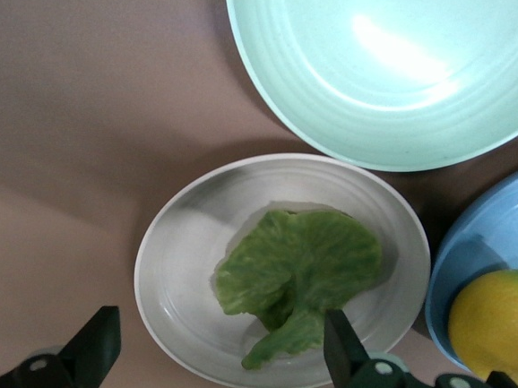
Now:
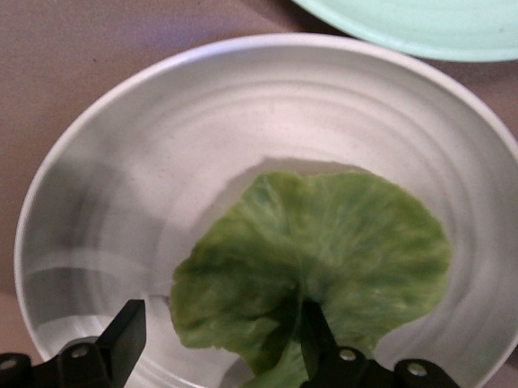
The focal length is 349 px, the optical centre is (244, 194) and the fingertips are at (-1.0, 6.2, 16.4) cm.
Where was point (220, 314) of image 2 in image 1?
[246, 294]
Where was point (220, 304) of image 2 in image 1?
[246, 288]
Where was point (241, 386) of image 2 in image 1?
[260, 340]
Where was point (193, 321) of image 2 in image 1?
[230, 298]
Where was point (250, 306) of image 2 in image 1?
[263, 288]
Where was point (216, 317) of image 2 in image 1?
[243, 296]
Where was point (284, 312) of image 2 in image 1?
[284, 291]
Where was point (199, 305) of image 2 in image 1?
[233, 288]
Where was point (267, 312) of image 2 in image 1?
[274, 291]
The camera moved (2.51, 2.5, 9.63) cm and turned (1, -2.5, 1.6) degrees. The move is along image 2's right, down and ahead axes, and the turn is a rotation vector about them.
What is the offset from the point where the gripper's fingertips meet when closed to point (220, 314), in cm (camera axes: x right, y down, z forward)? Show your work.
Match in image 1: (246, 294)
Lens distortion: small
With the camera's turn undone = (246, 294) rotated by (-1, 2.5, -1.6) degrees = (264, 300)
Parallax in x = 264 − 220 = 44 px
Pixels from centre = 264 − 244 = 20 px
Depth = (focal length × move right − pixels from centre × move ahead) ÷ parallax = (349 × 2.51 − 20 × 9.63) ÷ 44 = (875.99 − 192.6) ÷ 44 = 683.39 ÷ 44 = 15.5 cm
Right of the camera = (x − centre x) × depth ÷ focal length = (220 − 244) × 15.5 ÷ 349 = -1.1 cm
Down from the camera = (y − centre y) × depth ÷ focal length = (314 − 194) × 15.5 ÷ 349 = 5.3 cm
Offset = (right, down, depth) − fingertips = (-1.1, 5.3, 15.5) − (-1.0, 6.2, 16.4) = (-0.1, -0.9, -0.9) cm
Would the fingertips close on that exact spot? yes
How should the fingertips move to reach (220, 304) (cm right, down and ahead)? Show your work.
Match in image 1: (246, 288)
Lens distortion: small
With the camera's turn undone = (246, 288) rotated by (-1, 2.5, -1.6) degrees = (264, 294)
Parallax in x = 264 − 220 = 44 px
Pixels from centre = 264 − 244 = 20 px
Depth = (focal length × move right − pixels from centre × move ahead) ÷ parallax = (349 × 2.51 − 20 × 9.63) ÷ 44 = (875.99 − 192.6) ÷ 44 = 683.39 ÷ 44 = 15.5 cm
Right of the camera = (x − centre x) × depth ÷ focal length = (220 − 244) × 15.5 ÷ 349 = -1.1 cm
Down from the camera = (y − centre y) × depth ÷ focal length = (304 − 194) × 15.5 ÷ 349 = 4.9 cm
Offset = (right, down, depth) − fingertips = (-1.1, 4.9, 15.5) − (-1.0, 6.2, 16.4) = (-0.1, -1.3, -0.9) cm
Would the fingertips close on that exact spot? maybe
